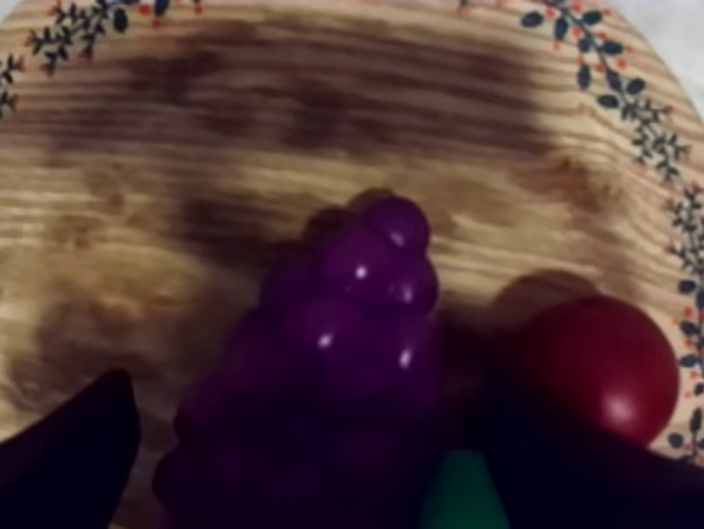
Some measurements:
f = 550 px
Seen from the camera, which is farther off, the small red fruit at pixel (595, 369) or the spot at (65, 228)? The spot at (65, 228).
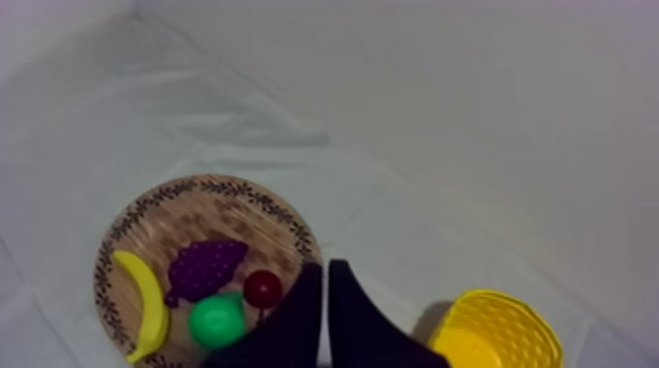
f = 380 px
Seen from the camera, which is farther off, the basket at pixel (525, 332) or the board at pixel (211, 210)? The board.
